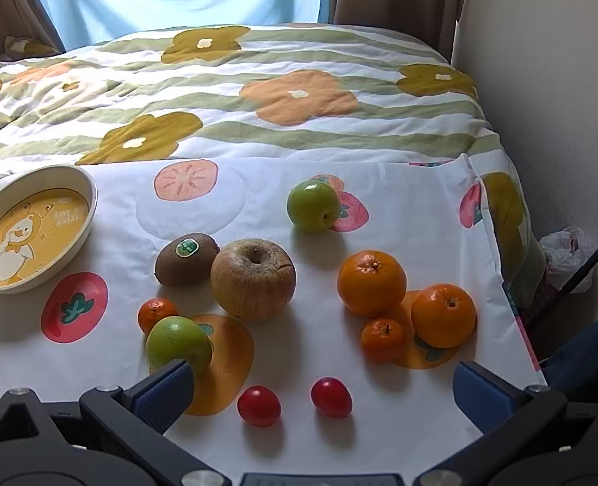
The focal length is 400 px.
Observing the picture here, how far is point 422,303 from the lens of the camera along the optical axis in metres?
0.333

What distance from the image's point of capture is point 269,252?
34.0 cm

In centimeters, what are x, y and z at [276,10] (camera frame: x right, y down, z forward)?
(-10.4, -97.6, 149.4)

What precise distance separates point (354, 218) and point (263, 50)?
898 mm

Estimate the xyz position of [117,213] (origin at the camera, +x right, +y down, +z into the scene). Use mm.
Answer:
(-215, -37, 447)

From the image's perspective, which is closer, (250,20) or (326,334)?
(326,334)

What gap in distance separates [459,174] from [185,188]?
33.6cm

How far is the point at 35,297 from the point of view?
1.201ft

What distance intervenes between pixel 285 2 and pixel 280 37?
1.514ft

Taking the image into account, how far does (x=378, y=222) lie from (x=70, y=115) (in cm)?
94.9

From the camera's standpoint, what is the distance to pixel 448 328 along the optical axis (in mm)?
317

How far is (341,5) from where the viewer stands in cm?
135.0

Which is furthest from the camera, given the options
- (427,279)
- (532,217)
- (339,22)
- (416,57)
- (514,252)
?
(339,22)

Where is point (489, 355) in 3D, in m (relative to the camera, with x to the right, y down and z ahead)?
(0.156, 0.092, 0.298)

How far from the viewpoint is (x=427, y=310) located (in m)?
0.327

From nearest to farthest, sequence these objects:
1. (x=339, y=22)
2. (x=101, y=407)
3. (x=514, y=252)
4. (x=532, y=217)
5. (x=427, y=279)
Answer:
(x=101, y=407) < (x=427, y=279) < (x=514, y=252) < (x=532, y=217) < (x=339, y=22)

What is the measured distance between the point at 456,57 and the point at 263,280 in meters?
1.427

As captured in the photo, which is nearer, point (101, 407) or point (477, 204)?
point (101, 407)

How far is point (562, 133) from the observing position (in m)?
0.816

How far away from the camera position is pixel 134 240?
1.380 ft

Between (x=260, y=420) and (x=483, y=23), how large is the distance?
1379 millimetres

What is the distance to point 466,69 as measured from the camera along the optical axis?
1.295 metres

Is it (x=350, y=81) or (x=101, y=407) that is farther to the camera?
(x=350, y=81)
